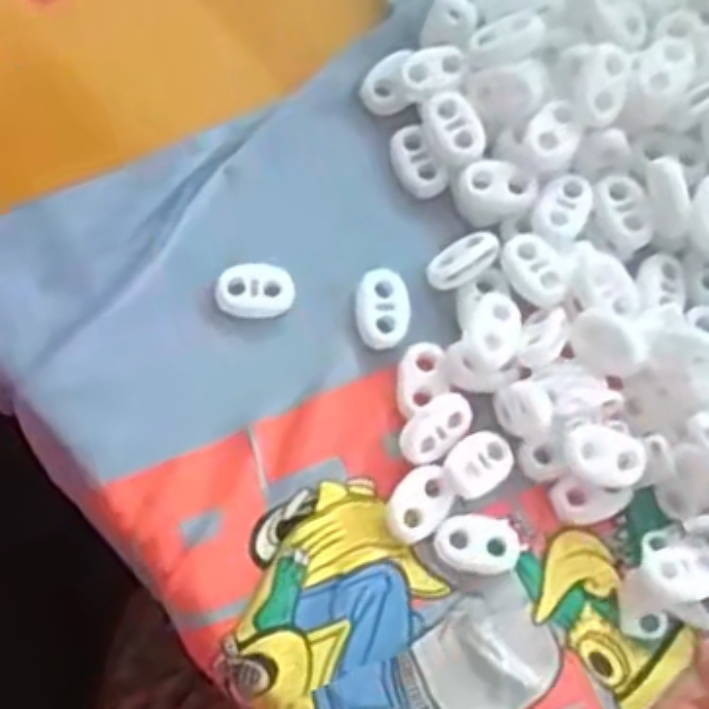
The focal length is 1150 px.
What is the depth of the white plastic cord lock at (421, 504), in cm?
31.4
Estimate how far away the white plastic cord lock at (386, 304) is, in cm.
32.7
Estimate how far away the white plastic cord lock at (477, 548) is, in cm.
31.2
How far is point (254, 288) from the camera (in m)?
0.33
